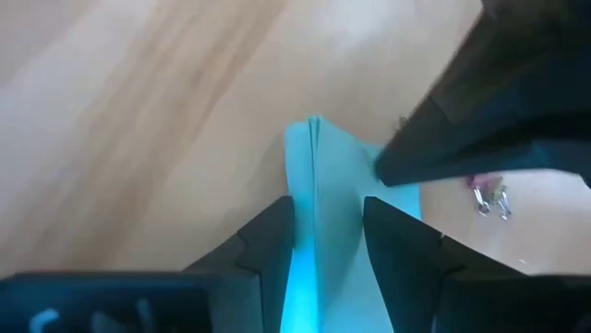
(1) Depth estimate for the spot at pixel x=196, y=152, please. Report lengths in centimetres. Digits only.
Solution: 8.8
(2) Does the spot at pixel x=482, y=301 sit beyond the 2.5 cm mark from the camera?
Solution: yes
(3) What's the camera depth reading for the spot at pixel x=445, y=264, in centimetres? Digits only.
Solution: 6.2
